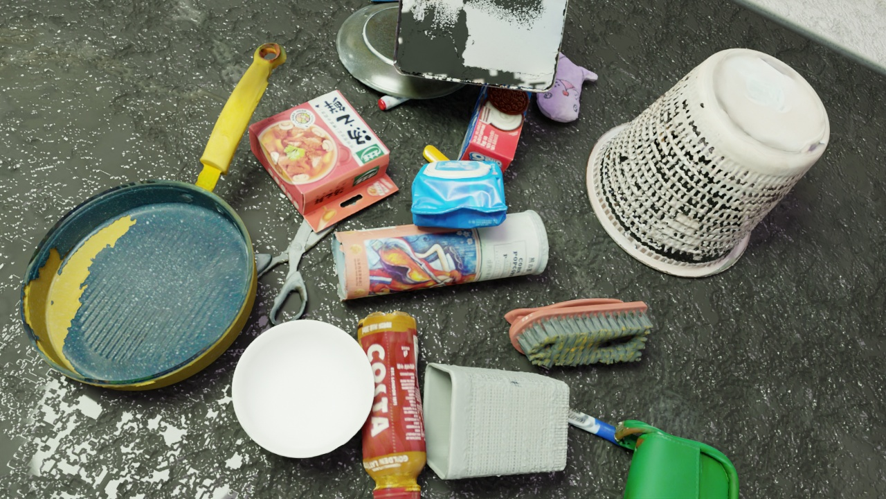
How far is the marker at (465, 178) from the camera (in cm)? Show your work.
Opposite edges: (412, 183), (503, 183)
Real size across the line of sight: about 10.5 cm
Size in the image = 503 - 412 = 91 px
Focal length: about 640 px
Distance from the camera = focal length * real size / size in the image = 640 * 10.5 / 91 = 73.8 cm
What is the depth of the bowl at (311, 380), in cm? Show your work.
Opposite edges: (231, 388), (374, 388)
Real size across the line of sight: about 12.7 cm
Size in the image = 374 - 231 = 143 px
Distance from the camera = focal length * real size / size in the image = 640 * 12.7 / 143 = 56.8 cm
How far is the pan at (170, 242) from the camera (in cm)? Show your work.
Opposite edges: (22, 289), (284, 61)
Real size across the line of sight: about 32.2 cm
Size in the image = sqrt((284 - 22)^2 + (289 - 61)^2) = 347 px
Distance from the camera = focal length * real size / size in the image = 640 * 32.2 / 347 = 59.4 cm
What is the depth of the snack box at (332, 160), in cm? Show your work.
Opposite edges: (296, 106), (353, 213)
Real size across the line of sight: about 13.1 cm
Size in the image = sqrt((353 - 296)^2 + (213 - 106)^2) = 121 px
Distance from the camera = focal length * real size / size in the image = 640 * 13.1 / 121 = 69.3 cm
